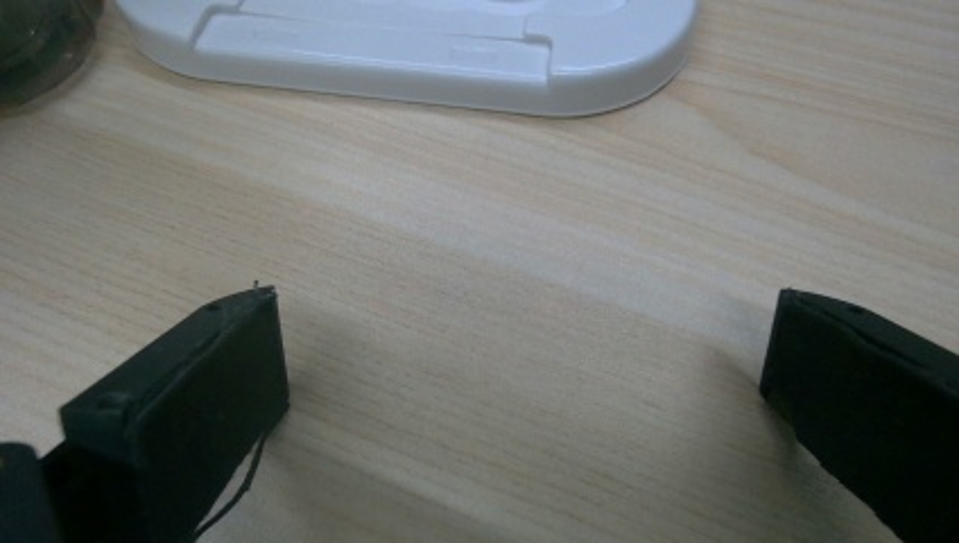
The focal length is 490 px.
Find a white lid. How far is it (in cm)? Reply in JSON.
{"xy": [537, 57], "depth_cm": 12.5}
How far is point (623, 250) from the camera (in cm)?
11.2
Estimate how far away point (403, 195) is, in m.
0.119
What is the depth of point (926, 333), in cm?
10.2
